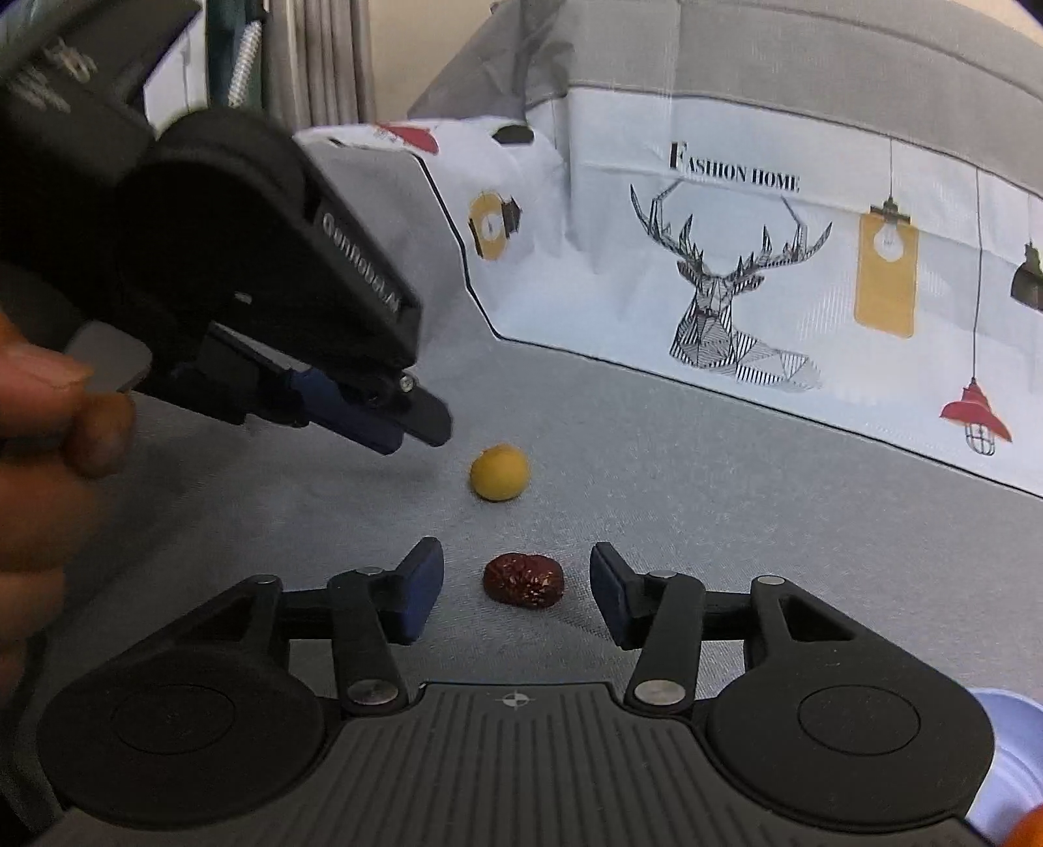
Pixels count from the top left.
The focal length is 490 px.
Measured across, the wrinkled dark red date comes to two centimetres.
The physical length of the wrinkled dark red date comes to roughly three centimetres.
The small yellow fruit located at (497, 472) lies at a distance from the wrinkled dark red date located at (523, 580) of about six centimetres.
The estimated width of the small yellow fruit is three centimetres.
